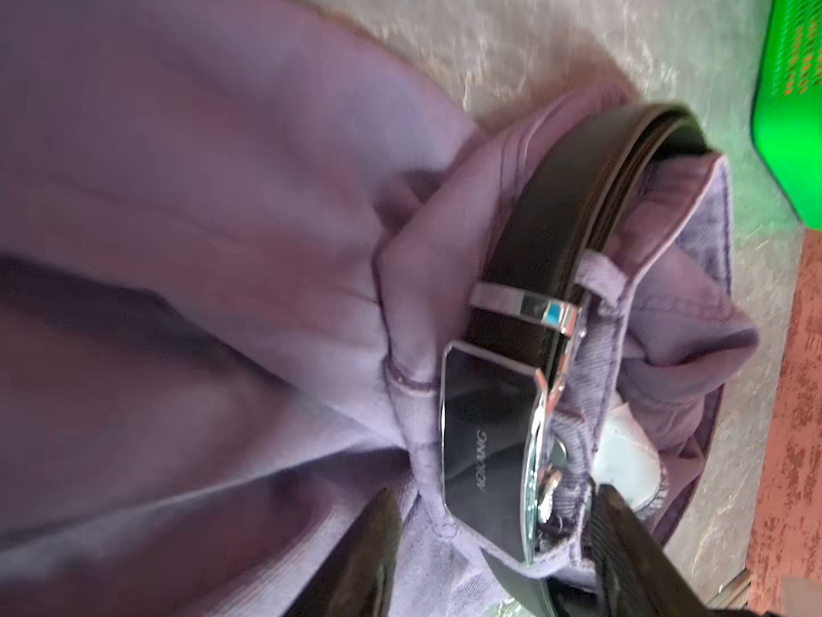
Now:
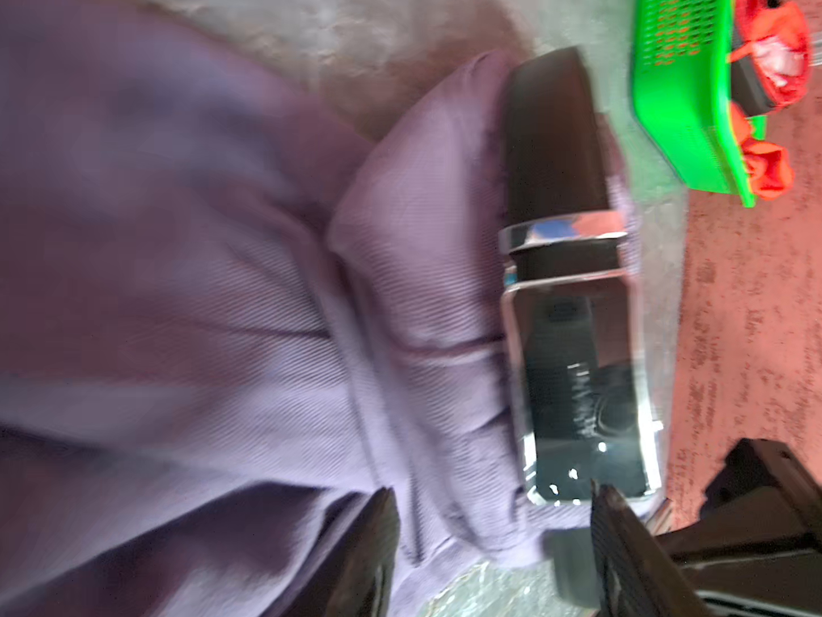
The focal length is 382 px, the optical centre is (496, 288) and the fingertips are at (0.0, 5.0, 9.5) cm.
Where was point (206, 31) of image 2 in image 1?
[393, 52]
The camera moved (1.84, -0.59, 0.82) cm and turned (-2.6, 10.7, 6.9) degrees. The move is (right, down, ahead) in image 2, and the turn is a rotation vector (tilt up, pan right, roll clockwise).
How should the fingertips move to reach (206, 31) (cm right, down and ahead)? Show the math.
In image 1: (393, 52)
Lens distortion: small
With the camera's turn undone = (393, 52) rotated by (2.6, -10.7, -6.9) degrees = (274, 27)
Parallax in x = 274 − 206 = 68 px
Pixels from centre = 274 − 496 = -222 px
Depth = (focal length × move right − pixels from centre × move ahead) / parallax = (382 × 1.84 − (-222) × 0.82) / 68 = (702.88 − (-182.04)) / 68 = 884.92 / 68 = 13.0 cm
Right of the camera ≈ -9.9 cm
Down from the camera ≈ -8.2 cm
From the fingertips = (right, down, depth) − fingertips = (-9.9, -8.2, 13.0) − (0.0, 5.0, 9.5) = (-9.9, -13.2, 3.5) cm
Between the fingers? no
